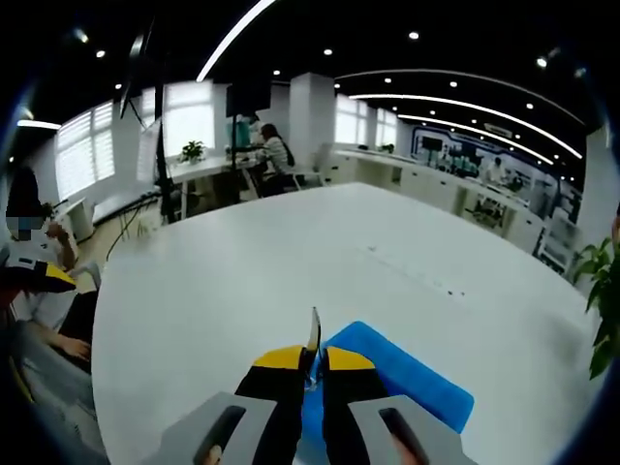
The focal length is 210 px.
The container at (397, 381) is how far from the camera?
Roughly 0.18m.
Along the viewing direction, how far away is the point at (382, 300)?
The camera is 0.31m from the point at (382, 300).
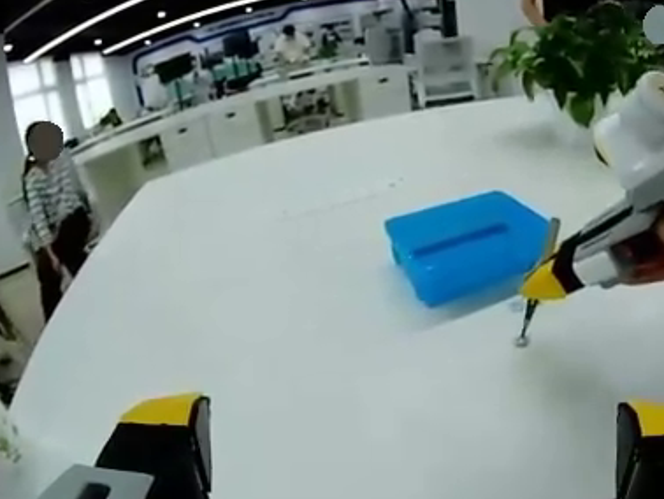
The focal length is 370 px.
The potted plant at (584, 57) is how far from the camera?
Roughly 0.50m.
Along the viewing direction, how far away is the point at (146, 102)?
The camera is 5.21m from the point at (146, 102).
